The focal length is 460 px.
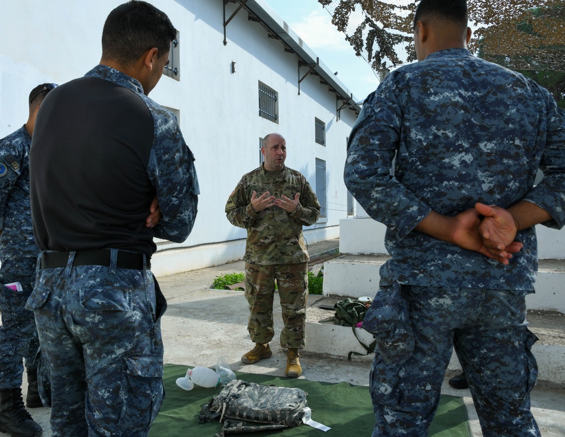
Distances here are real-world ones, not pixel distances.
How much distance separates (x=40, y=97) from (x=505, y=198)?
2.62 m

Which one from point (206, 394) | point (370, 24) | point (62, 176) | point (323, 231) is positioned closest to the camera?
point (62, 176)

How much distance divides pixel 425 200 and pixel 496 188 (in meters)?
0.25

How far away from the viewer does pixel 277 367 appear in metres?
3.92

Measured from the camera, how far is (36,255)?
2.74m

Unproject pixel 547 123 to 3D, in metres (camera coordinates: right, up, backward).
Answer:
(0.98, 0.35, -1.72)

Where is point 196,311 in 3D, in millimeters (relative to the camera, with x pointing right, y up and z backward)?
(-1084, -1178, -5856)

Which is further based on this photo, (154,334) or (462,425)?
(462,425)

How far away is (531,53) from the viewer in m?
6.00

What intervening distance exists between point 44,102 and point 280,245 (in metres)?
2.48

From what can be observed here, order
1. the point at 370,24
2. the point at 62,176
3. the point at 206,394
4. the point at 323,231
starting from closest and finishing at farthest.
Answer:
the point at 62,176
the point at 206,394
the point at 370,24
the point at 323,231

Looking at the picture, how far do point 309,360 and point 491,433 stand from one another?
254cm

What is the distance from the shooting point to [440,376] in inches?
62.8

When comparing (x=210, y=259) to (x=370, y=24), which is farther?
(x=210, y=259)

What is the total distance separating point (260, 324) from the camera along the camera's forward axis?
13.1 ft

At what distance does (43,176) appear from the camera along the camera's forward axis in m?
1.55

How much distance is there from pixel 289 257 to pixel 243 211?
569 mm

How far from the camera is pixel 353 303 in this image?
14.0 feet

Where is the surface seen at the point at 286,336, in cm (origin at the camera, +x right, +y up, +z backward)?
(3, -98, -384)

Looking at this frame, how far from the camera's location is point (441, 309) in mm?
1574

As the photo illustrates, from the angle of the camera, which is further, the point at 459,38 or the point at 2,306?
the point at 2,306

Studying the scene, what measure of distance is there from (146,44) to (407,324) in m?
1.37

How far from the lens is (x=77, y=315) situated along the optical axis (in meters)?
1.50
